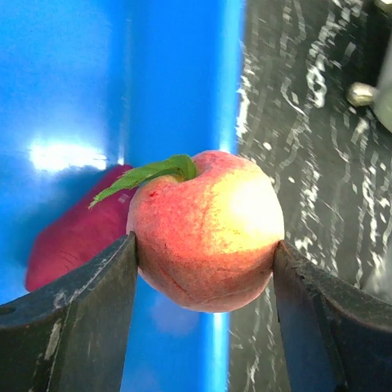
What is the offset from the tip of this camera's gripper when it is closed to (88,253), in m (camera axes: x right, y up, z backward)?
(-0.078, -0.019, -0.096)

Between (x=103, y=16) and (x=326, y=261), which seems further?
(x=326, y=261)

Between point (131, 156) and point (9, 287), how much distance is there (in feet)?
0.446

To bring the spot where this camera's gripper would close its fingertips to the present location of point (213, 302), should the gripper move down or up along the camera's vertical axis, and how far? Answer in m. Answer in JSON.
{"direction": "down", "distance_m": 0.022}

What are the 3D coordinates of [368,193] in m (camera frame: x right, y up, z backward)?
(0.220, 0.004, -0.439)

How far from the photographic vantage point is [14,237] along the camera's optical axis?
0.268 m

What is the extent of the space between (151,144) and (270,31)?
0.639ft

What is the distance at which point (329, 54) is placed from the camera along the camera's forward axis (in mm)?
397

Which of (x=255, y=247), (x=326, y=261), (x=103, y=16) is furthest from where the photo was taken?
(x=326, y=261)

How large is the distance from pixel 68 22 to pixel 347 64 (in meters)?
0.310

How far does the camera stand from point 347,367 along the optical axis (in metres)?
0.061

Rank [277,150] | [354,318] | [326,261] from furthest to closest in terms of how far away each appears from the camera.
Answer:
1. [326,261]
2. [277,150]
3. [354,318]

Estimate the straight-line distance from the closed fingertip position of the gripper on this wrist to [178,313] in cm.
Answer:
10.1

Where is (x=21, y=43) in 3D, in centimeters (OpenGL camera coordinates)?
(-12.8, 11.2, -26.4)

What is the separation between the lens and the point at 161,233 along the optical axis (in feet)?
0.435

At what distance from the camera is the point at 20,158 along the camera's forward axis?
267 millimetres

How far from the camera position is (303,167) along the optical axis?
1.284ft

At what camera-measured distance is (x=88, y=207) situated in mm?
258

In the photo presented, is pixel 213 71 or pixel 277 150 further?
pixel 277 150

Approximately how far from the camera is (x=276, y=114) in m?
0.371

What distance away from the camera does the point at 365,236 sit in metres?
0.442

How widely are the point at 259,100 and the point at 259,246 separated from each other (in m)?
0.260

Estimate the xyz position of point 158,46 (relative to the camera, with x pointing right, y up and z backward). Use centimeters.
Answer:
(-2.7, 10.9, -25.9)

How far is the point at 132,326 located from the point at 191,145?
16.4cm

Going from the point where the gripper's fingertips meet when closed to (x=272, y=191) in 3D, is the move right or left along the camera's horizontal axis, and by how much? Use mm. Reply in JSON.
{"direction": "right", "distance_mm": 27}

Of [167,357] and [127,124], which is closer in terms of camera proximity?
[167,357]

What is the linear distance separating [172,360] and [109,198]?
122 mm
